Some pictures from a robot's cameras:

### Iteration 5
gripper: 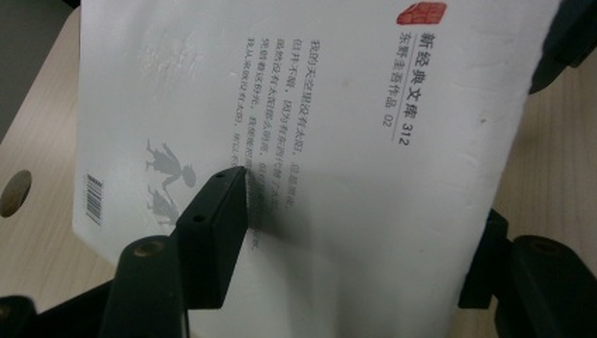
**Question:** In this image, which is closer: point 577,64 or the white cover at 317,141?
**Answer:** The white cover at 317,141

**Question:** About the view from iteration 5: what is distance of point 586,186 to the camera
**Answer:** 12.9 cm


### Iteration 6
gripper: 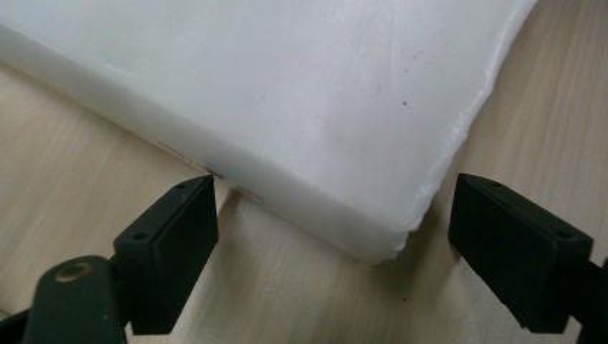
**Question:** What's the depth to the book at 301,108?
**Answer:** 8.1 cm

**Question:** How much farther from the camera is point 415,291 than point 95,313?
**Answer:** 5.0 cm

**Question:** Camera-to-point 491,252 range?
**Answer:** 7.4 cm

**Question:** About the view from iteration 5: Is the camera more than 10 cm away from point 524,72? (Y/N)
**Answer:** N

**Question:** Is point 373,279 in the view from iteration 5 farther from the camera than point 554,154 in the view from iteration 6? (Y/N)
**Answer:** N


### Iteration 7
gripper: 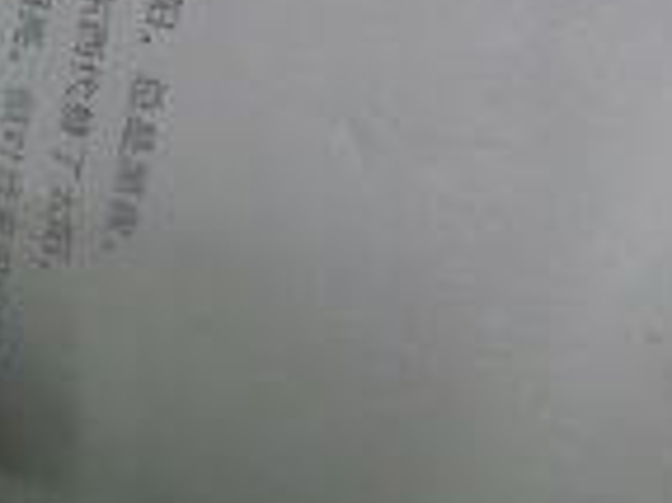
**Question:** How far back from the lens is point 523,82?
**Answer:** 6.7 cm


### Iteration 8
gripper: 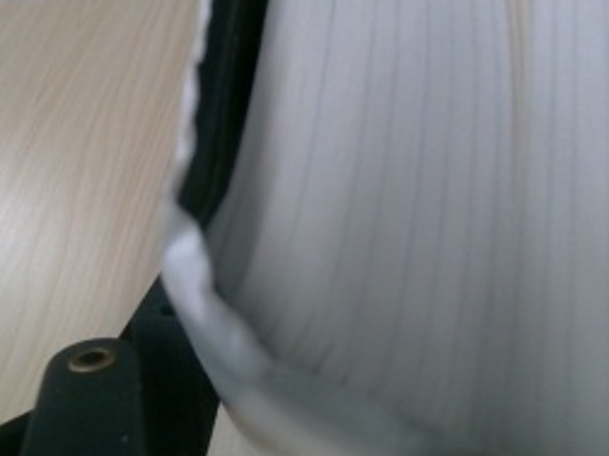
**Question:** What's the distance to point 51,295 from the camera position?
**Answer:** 29.1 cm

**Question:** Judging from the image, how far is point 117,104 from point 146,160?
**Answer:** 5.7 cm

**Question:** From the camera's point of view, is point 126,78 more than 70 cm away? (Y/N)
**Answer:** N

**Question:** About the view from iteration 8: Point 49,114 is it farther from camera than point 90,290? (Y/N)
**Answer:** Y

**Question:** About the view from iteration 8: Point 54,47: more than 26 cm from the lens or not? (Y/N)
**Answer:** Y


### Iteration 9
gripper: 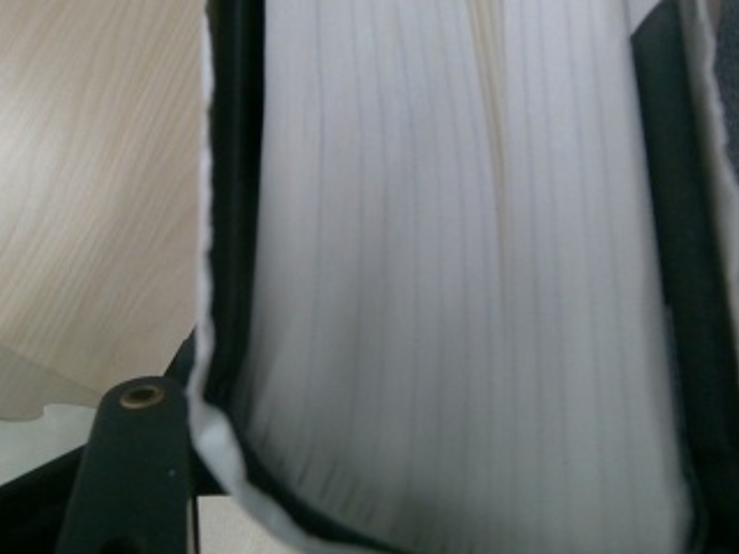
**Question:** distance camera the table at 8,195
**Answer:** 28.8 cm

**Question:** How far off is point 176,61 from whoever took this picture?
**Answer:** 31.7 cm

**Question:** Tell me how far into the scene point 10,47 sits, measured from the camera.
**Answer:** 32.7 cm

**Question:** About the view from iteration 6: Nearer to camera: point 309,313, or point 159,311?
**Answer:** Point 159,311

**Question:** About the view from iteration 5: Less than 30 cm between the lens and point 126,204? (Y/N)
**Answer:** Y

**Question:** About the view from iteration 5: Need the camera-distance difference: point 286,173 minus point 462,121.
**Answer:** 2.7 cm

